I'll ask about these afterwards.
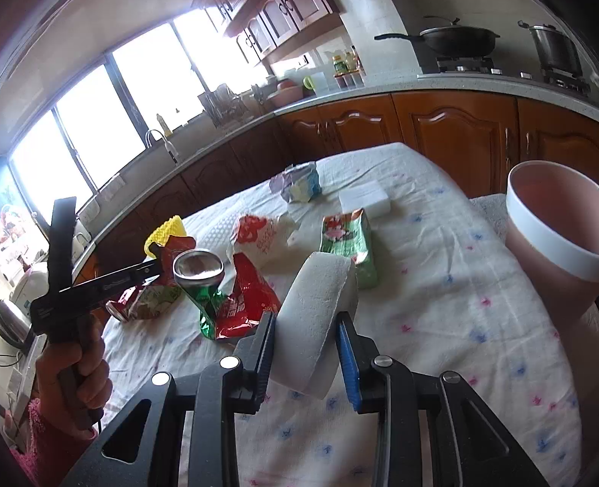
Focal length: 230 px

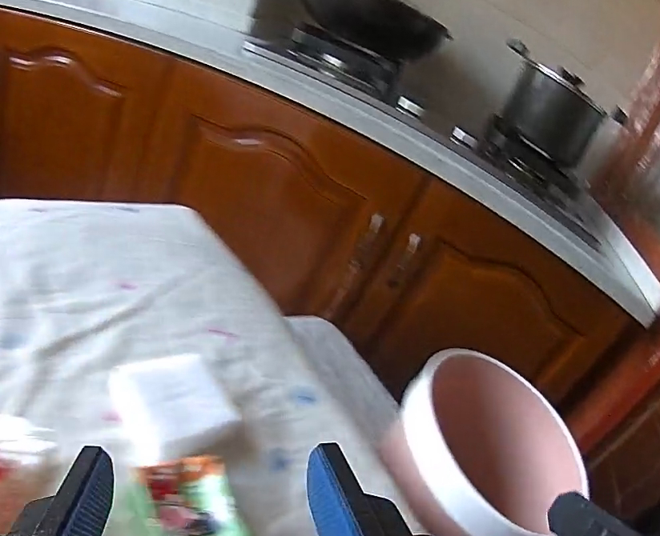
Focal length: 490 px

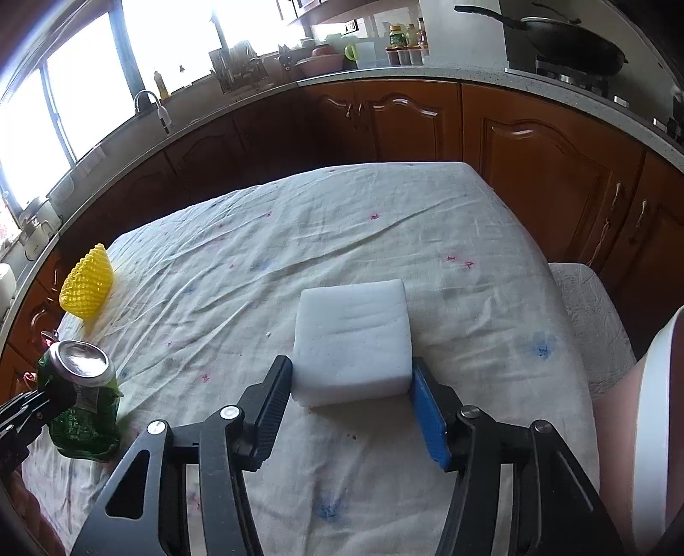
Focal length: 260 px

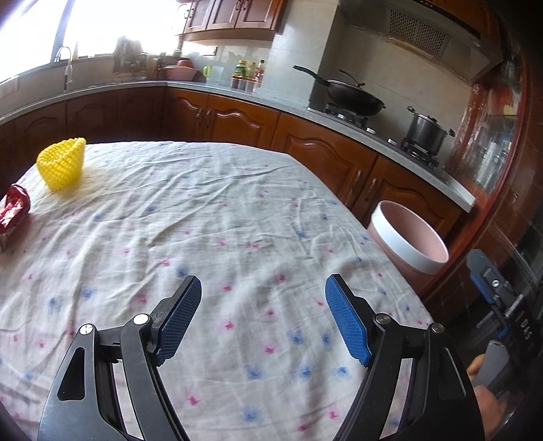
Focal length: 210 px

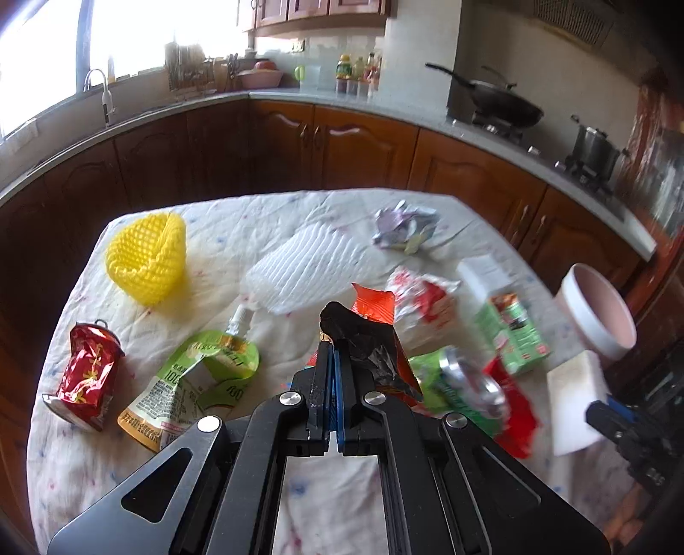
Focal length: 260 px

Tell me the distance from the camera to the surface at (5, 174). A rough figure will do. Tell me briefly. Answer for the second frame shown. Its depth is about 91 cm.
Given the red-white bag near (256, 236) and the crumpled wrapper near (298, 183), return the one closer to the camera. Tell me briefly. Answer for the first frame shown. The red-white bag.
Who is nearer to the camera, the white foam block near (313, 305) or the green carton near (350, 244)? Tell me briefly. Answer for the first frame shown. The white foam block is nearer the lens.
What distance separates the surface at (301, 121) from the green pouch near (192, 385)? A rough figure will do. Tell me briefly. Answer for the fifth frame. Just about 112 cm.
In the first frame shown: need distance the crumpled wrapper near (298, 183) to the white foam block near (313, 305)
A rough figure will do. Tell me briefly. 25 cm or so.
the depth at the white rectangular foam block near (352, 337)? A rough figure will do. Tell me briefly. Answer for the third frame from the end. Looks like 12 cm.
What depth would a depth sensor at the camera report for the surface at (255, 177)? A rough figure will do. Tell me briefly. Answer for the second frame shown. Depth: 81 cm.
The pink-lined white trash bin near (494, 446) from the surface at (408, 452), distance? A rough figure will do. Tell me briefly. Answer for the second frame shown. roughly 18 cm
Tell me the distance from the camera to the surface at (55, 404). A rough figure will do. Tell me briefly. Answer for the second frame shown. I'd estimate 24 cm.
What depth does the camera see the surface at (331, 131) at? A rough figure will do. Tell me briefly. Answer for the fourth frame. Looks like 75 cm.
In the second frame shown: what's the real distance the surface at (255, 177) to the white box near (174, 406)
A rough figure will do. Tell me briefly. Just about 60 cm.
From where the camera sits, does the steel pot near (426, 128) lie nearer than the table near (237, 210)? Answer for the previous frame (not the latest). Nope.
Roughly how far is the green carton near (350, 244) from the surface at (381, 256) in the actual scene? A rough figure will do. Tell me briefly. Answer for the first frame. About 4 cm apart.
